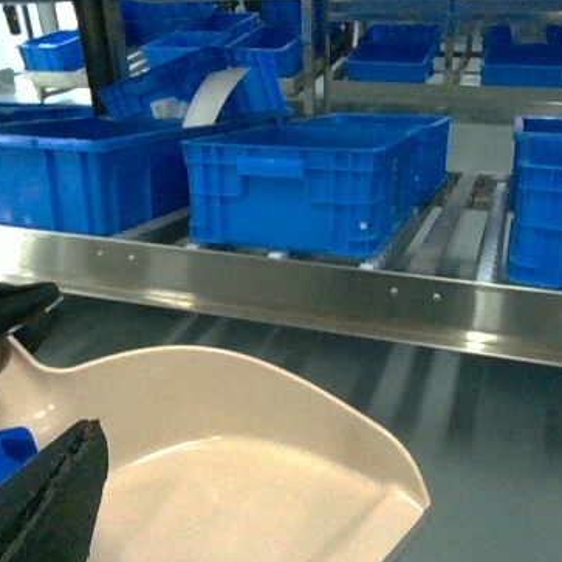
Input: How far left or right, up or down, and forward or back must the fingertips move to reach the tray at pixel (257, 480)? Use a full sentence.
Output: Relative to the jaws and in their own frame, the tray at pixel (257, 480) is 0.032 m left, 0.170 m down and 0.156 m forward.
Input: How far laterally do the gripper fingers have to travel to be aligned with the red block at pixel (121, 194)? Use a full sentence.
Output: I can't answer that: there isn't a red block in the photo.
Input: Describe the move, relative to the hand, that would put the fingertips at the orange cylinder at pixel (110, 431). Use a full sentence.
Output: I can't tell, because I don't see any orange cylinder.
